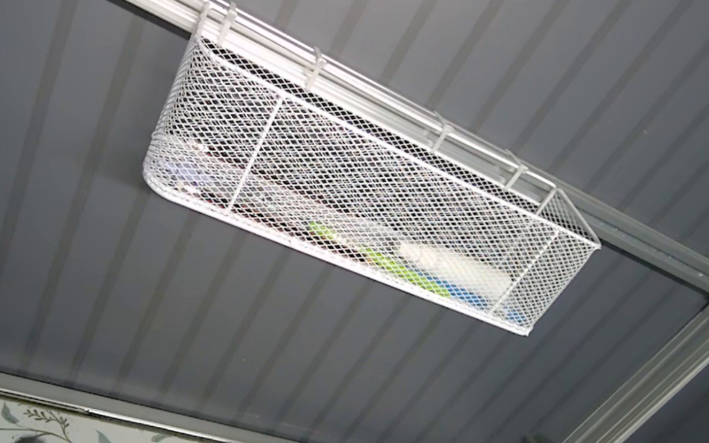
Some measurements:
In camera coordinates, the spot at (x=476, y=150) has a depth of 20.0 inches.
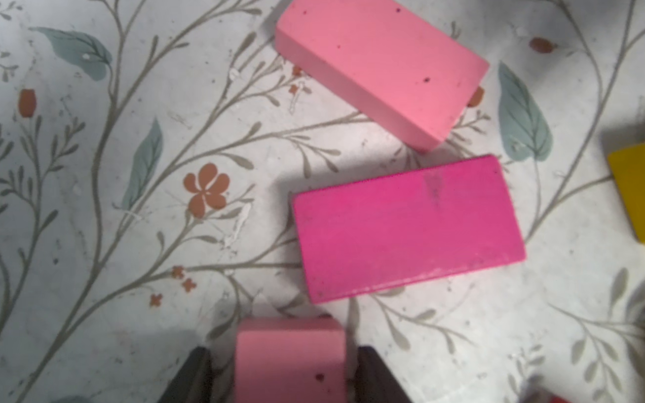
In camera coordinates, the spot at (x=625, y=167) has a depth of 4.5 inches.
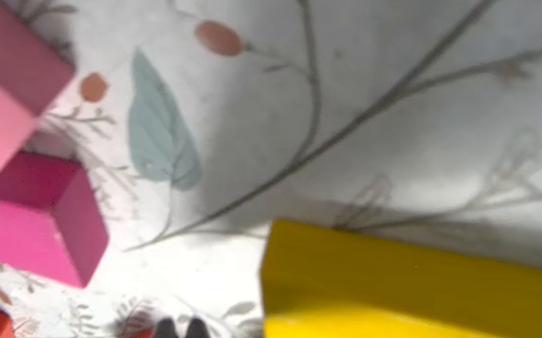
In camera coordinates, the spot at (x=383, y=29) has a depth of 2.5 inches.
